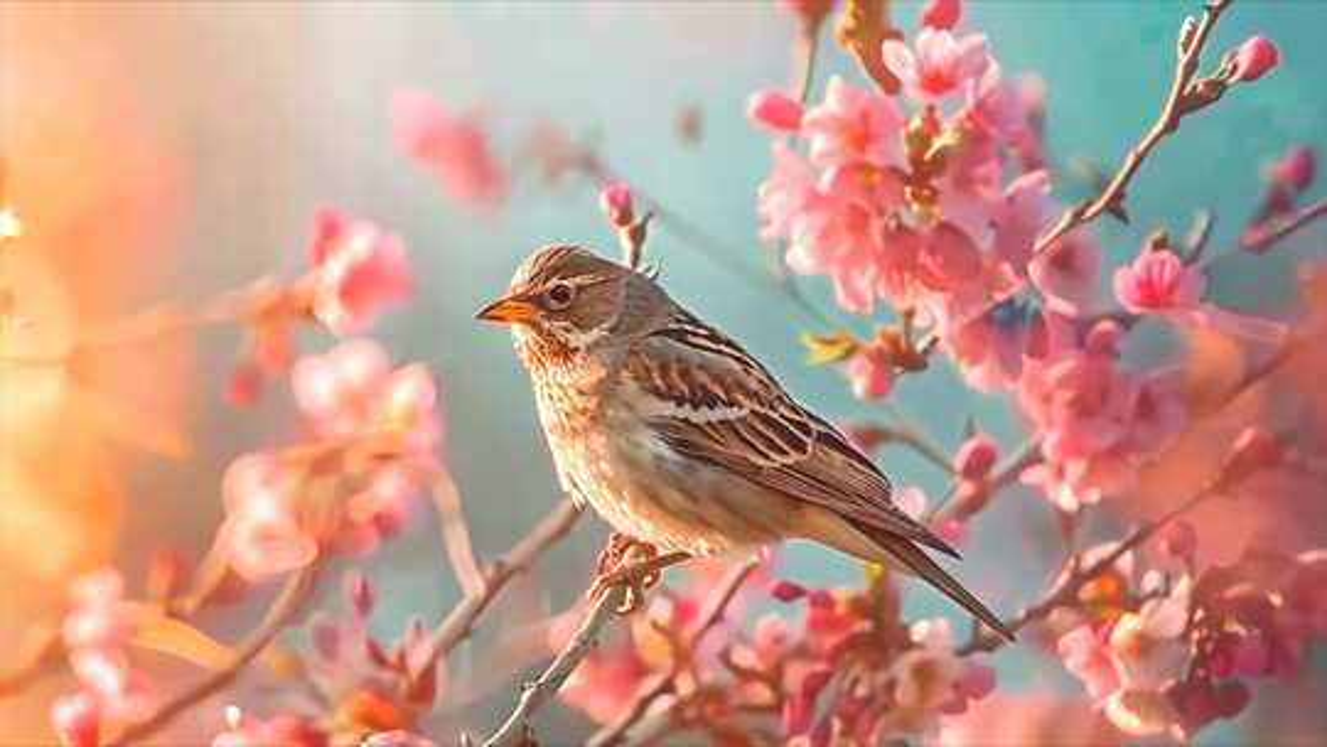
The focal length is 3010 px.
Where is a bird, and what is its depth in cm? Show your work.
Position in the image: (689, 431)
Opposite edges: (497, 298), (1008, 637)
Apparent span = √((1008 − 497)² + (637 − 298)²) = 613 px
Real span ≈ 13.8 cm
Depth = focal length × real span ÷ apparent span = 3010 × 13.8 ÷ 613 = 67.8 cm
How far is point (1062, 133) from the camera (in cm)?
72.9
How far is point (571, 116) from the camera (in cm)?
75.6
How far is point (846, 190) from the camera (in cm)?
66.9
